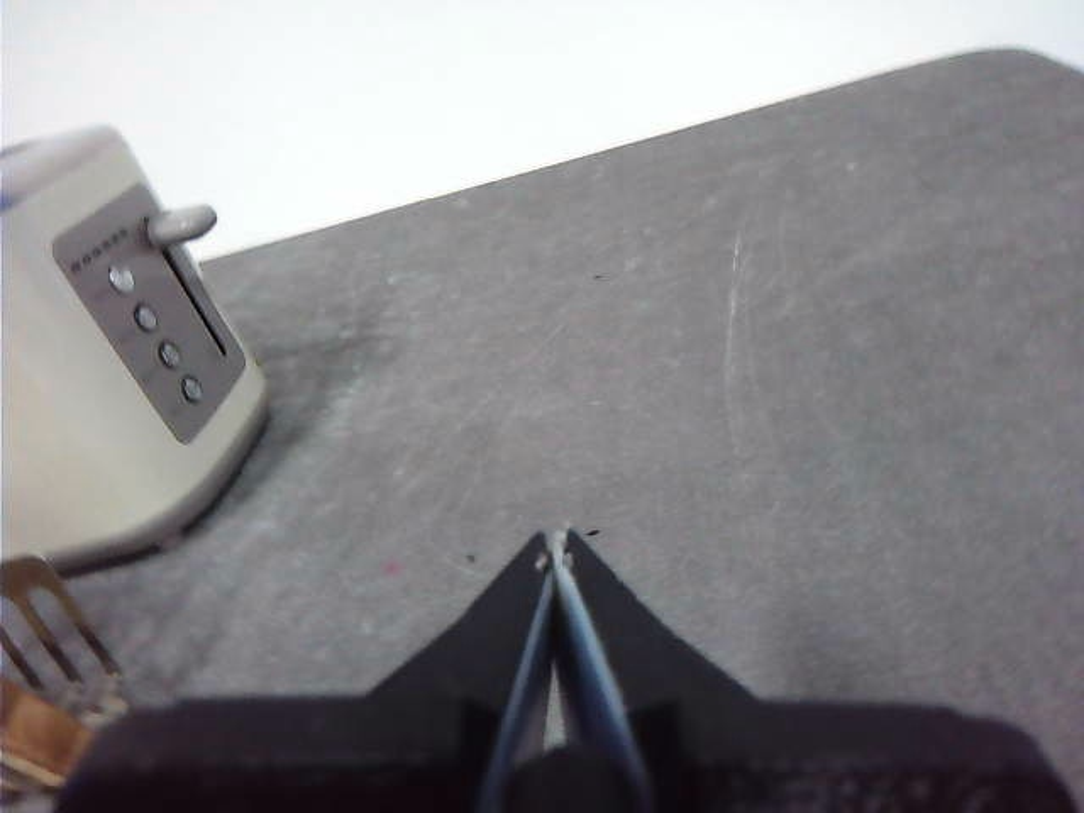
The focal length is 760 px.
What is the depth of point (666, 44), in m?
0.688
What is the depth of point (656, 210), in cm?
57.7
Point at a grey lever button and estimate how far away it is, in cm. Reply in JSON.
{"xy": [183, 222], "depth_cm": 37.2}
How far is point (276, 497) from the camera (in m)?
0.400
